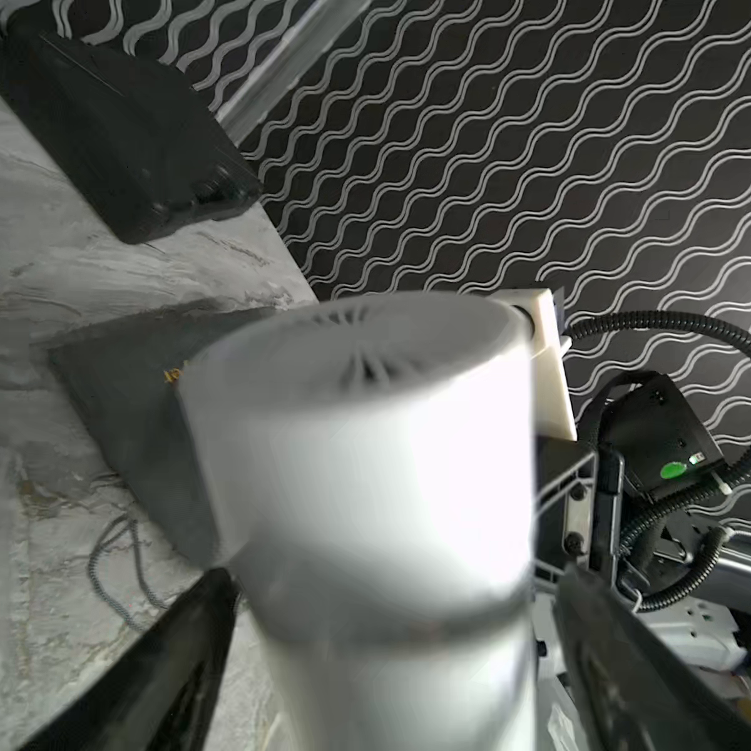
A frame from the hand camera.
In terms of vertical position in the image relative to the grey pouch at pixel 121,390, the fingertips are further down.
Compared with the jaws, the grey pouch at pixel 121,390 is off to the left.
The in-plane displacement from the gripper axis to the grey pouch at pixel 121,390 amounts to 0.219 meters left and 0.084 meters down.
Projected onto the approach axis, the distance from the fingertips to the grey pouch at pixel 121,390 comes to 0.221 meters.
